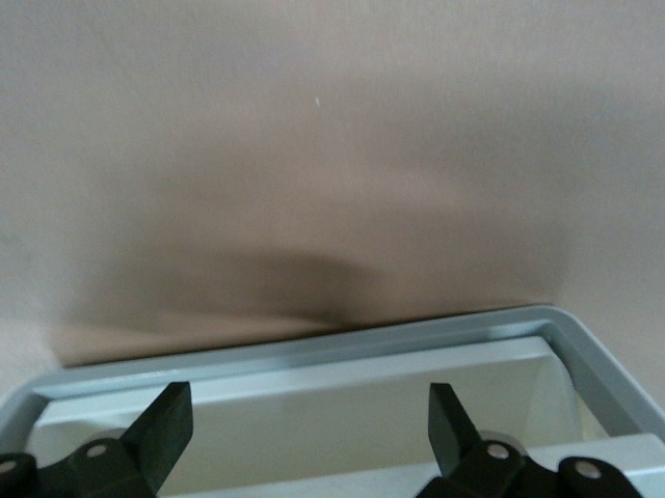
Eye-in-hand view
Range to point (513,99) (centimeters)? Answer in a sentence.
In this image, the depth of point (513,99) is roughly 15.3 cm.

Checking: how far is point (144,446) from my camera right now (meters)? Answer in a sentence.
Point (144,446) appears at a camera distance of 0.115 m.

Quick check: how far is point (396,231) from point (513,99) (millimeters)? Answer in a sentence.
A straight line from point (396,231) to point (513,99) would be 70 mm long.

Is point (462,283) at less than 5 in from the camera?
No

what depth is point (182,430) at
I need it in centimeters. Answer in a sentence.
Looking through the camera, point (182,430) is about 14.3 cm away.

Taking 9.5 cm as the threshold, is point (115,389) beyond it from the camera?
Yes

